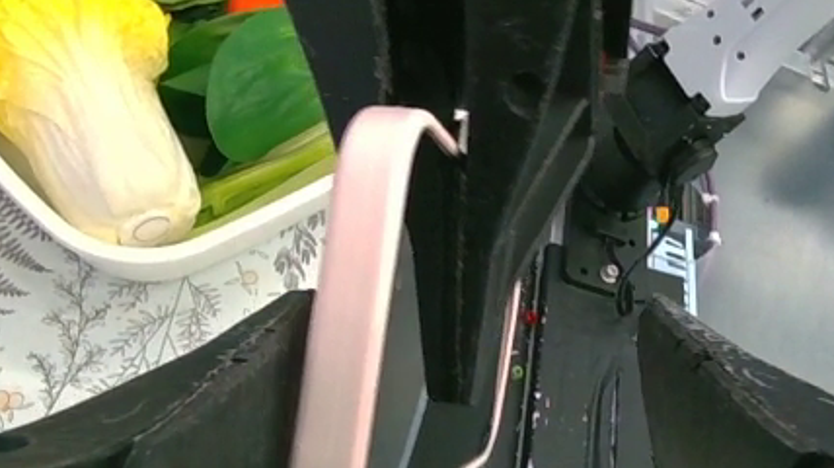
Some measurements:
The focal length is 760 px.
The along-axis distance from the fingertips to the pink phone case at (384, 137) works out to 0.4 inches.
In the photo, the pink phone case is found to the left of the gripper.
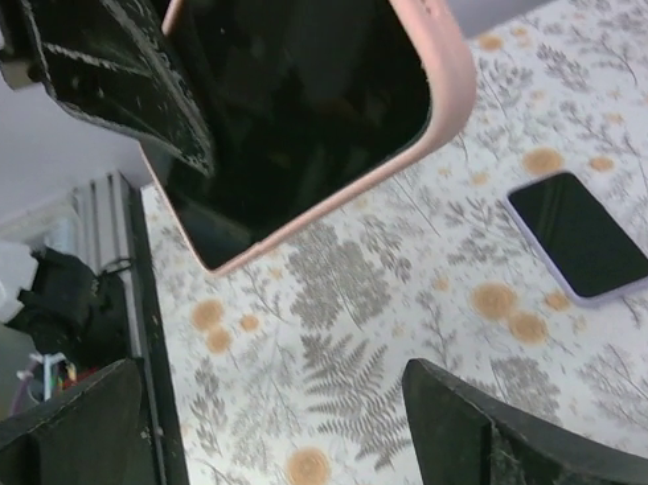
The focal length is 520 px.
The along-axis distance from the fingertips to the pink phone case at (443, 75) works out to 0.5 inches.
In the photo, the pink phone case at (443, 75) is found to the right of the gripper.
